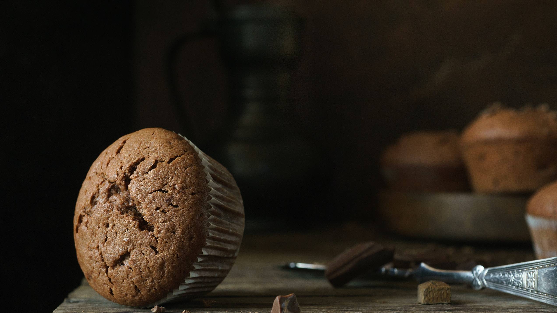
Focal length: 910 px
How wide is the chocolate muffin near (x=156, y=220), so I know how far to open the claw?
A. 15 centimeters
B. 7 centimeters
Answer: B. 7 centimeters
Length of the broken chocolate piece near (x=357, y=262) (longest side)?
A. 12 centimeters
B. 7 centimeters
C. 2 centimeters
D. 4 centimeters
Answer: D. 4 centimeters
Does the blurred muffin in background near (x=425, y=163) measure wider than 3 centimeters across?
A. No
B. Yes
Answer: B. Yes
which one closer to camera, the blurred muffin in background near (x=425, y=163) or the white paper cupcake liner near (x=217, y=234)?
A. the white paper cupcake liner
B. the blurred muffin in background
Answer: A. the white paper cupcake liner
